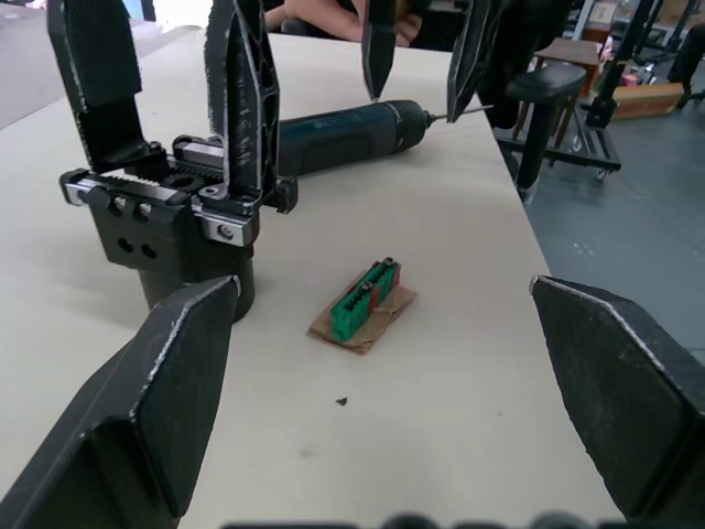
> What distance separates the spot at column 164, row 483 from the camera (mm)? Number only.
64
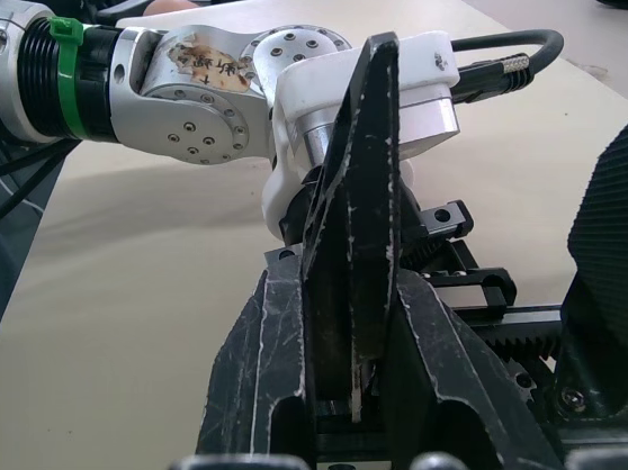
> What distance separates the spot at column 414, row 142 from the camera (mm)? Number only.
117
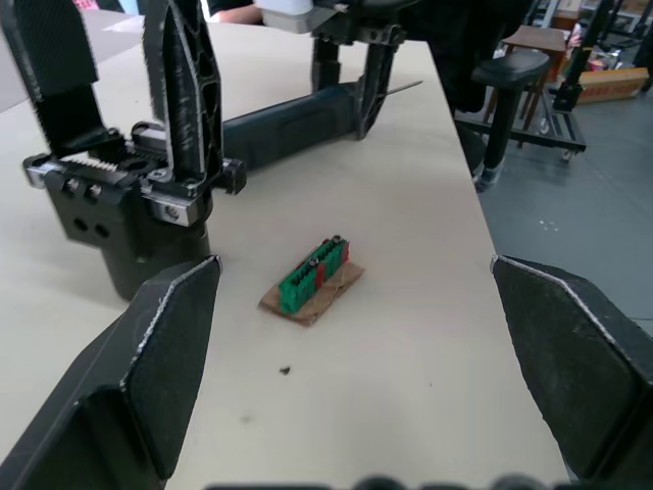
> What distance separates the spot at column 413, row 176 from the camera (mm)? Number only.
297
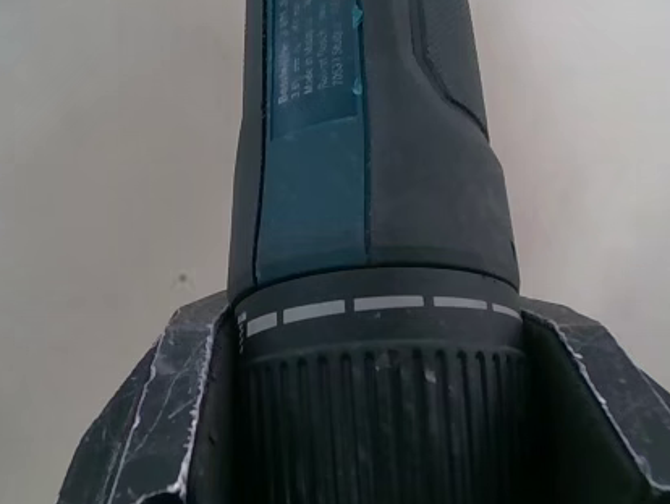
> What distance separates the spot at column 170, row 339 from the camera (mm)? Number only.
73
